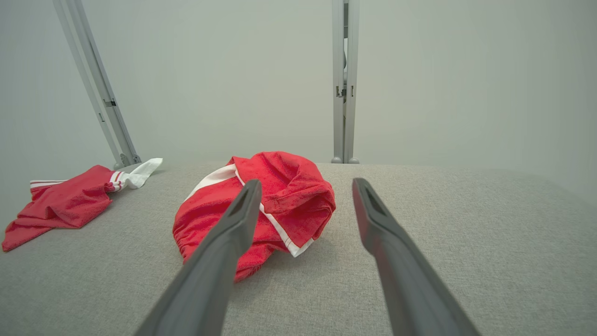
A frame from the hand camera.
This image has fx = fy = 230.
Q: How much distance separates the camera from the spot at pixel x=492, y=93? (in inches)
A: The camera is 26.6in from the spot at pixel x=492, y=93.
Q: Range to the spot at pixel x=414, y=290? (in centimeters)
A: Looks like 6.1cm.
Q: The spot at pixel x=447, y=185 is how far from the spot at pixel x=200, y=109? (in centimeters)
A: Roughly 89.7cm.
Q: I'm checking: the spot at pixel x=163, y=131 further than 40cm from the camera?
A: yes
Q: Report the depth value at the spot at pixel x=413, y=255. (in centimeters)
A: It's 7.0cm away.
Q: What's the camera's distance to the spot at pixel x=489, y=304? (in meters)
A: About 0.216m from the camera.
